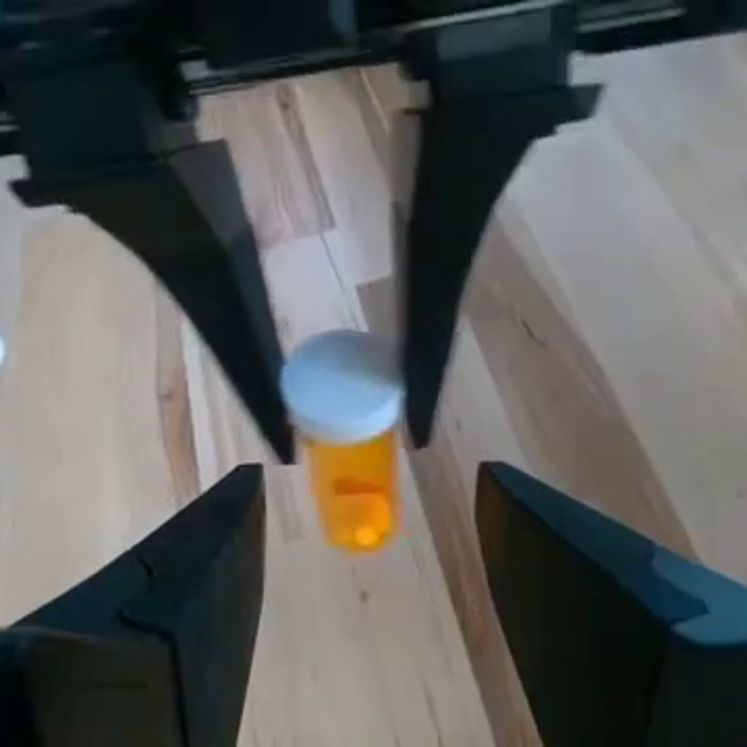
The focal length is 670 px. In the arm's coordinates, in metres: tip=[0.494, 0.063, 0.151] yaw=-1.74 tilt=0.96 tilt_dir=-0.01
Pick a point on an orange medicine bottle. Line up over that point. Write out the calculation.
Orange medicine bottle: pixel (339, 372)
Going straight down, the gripper lands at: (444, 662)
Error right in the picture ≈ -0.008 m
Error up in the picture ≈ 0.028 m
Picture right, in the arm's axes = (cos(yaw), sin(yaw)) = (cos(-1.74), sin(-1.74)) = (-0.168, -0.986)
Picture up, in the arm's axes = (-sin(yaw), cos(yaw)) = (0.986, -0.168)
Move = error right × picture right + error up × picture up = -0.008 × (-0.168, -0.986) + 0.028 × (0.986, -0.168) = (0.029, 0.003) m
Goal = tip + move = (0.494, 0.063) + (0.029, 0.003) = (0.523, 0.066) m
Distance to move = √(0.029² + 0.003²) = 0.029 m
Already lined up (within 0.02 m)? 0.029 ≥ 0.02, so no
